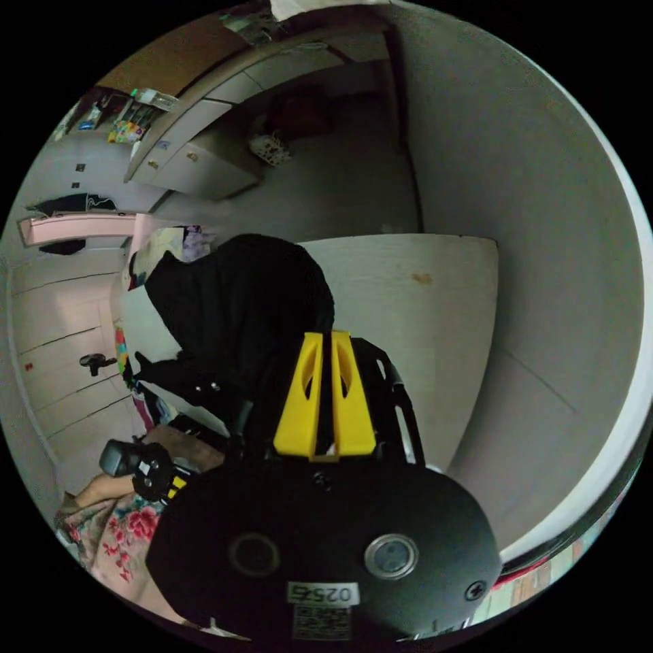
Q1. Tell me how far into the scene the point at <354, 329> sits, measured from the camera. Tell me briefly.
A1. Around 0.280 meters.

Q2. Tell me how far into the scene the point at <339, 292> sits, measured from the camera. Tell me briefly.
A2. Around 0.268 meters.

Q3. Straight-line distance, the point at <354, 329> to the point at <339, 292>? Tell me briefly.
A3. Somewhere around 0.058 meters.

